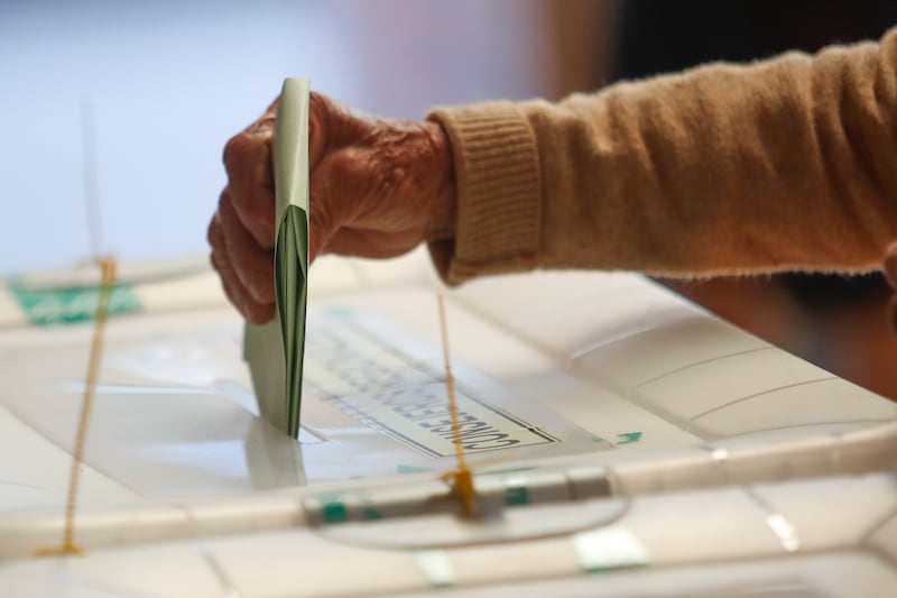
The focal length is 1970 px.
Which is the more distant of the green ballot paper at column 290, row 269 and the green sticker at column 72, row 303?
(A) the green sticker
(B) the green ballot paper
A
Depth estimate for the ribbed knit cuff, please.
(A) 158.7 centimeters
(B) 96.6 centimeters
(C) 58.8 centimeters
B
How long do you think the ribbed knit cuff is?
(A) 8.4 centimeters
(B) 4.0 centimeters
A
